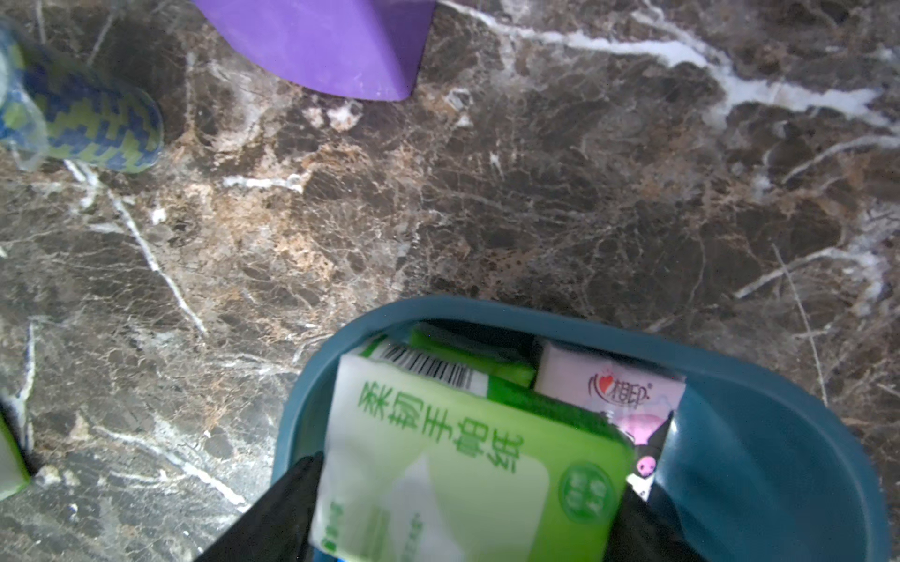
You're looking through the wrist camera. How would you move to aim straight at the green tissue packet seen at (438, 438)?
Left 2 mm and up 32 mm
